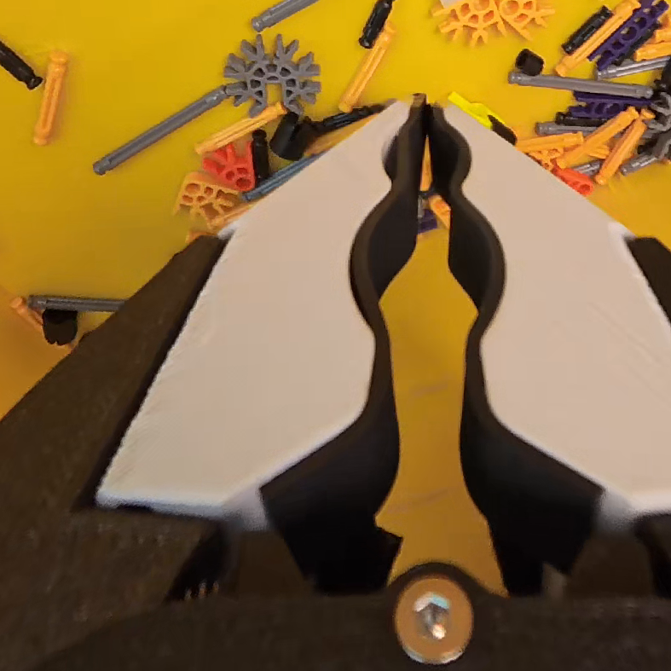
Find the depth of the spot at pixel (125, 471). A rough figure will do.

about 7 centimeters

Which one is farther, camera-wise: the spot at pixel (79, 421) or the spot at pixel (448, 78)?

the spot at pixel (448, 78)

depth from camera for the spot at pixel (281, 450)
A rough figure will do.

about 7 centimeters

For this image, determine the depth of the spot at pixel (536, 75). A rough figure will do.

about 16 centimeters

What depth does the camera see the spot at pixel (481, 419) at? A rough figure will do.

about 7 centimeters

